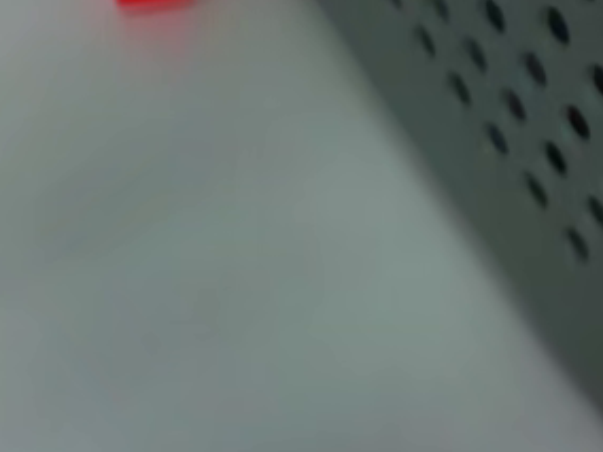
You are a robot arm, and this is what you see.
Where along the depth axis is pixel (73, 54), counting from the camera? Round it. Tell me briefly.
I'd say 24 cm.

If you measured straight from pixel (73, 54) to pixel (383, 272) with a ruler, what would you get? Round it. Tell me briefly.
Roughly 7 cm.

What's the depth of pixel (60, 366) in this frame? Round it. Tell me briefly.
22 cm or so.

